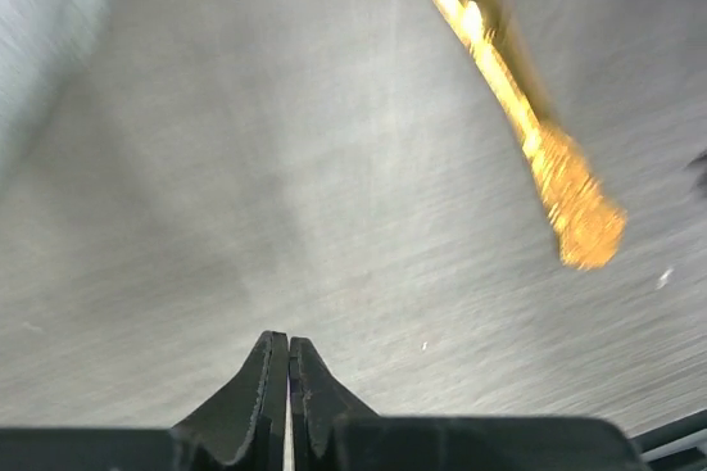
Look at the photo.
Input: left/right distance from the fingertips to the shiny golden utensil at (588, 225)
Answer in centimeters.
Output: Seen from the wrist camera, the shiny golden utensil at (588, 225) is offset from the fingertips by 12 cm right.
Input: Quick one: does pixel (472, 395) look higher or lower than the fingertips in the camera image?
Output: Pixel (472, 395) is lower in the camera image.
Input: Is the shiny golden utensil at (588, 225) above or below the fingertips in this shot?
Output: The shiny golden utensil at (588, 225) appears above the fingertips in the shot.
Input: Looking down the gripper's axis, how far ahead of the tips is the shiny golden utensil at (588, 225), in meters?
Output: Depth-wise, along the approach, the shiny golden utensil at (588, 225) lies in front of the fingers by 0.06 m.
